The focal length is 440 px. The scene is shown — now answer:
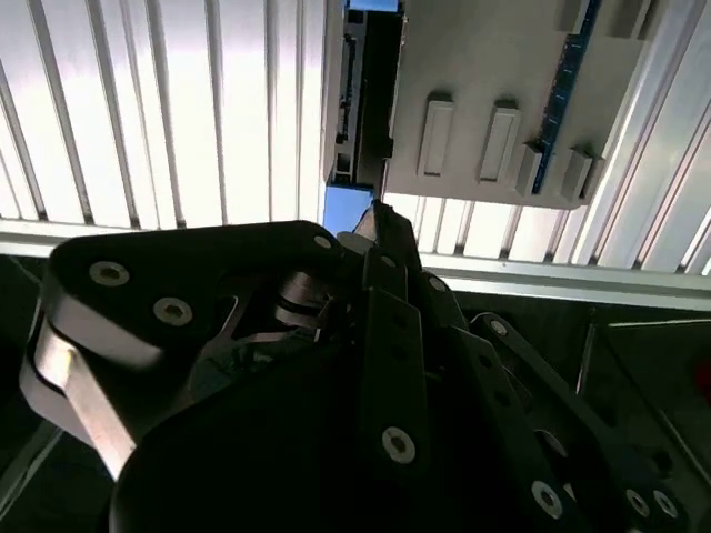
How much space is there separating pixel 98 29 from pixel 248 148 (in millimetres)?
125

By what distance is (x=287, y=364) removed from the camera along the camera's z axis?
0.079 m

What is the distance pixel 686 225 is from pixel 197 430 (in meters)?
0.423

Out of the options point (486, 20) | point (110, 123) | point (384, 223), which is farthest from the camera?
point (110, 123)

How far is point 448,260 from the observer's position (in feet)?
1.255

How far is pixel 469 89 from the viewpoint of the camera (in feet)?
0.992

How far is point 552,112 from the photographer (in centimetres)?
29.8

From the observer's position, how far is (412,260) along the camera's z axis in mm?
136

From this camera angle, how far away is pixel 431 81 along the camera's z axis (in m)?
0.300

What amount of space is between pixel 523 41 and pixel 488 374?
0.900ft

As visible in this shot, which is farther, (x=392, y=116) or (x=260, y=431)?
(x=392, y=116)

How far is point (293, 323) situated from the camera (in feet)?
0.360

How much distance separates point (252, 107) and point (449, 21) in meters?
0.148

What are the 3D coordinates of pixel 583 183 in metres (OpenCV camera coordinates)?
(0.167, -0.058, 0.318)

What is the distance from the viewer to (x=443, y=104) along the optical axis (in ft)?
0.984

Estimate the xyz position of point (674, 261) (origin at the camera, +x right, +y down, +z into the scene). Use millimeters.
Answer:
(277, -2, 376)

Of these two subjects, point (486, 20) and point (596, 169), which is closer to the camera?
point (486, 20)

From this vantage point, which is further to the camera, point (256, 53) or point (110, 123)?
point (110, 123)

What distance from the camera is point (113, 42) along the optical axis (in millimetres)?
301

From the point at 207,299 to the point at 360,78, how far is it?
12.0 centimetres

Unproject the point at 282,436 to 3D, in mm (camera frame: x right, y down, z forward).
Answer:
(-11, 26, 66)

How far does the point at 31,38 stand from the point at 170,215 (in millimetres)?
150

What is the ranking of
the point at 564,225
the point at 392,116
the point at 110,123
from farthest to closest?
the point at 564,225 > the point at 110,123 > the point at 392,116
